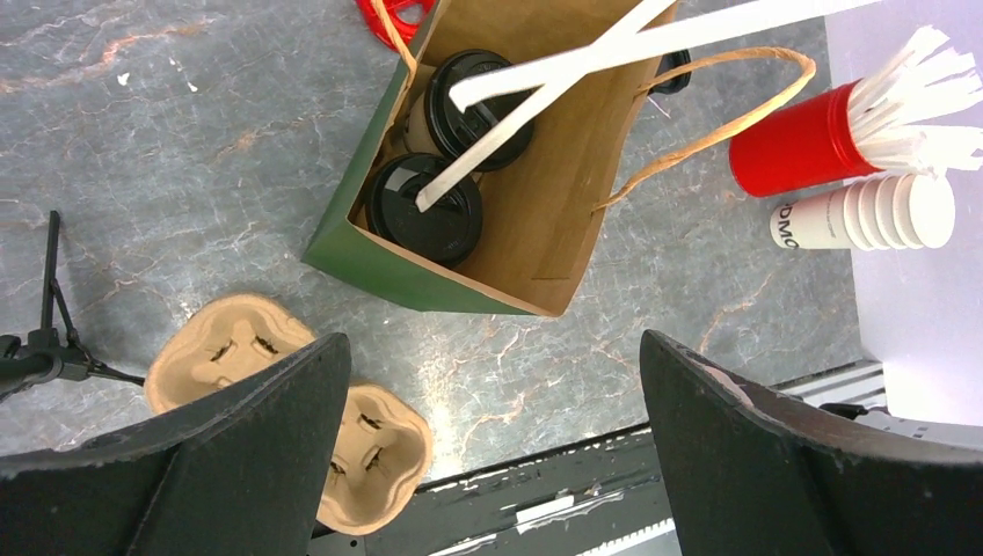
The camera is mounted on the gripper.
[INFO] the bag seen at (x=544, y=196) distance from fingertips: 19.9cm
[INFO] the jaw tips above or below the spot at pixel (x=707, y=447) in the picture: above
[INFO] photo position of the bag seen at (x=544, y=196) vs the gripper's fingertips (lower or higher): higher
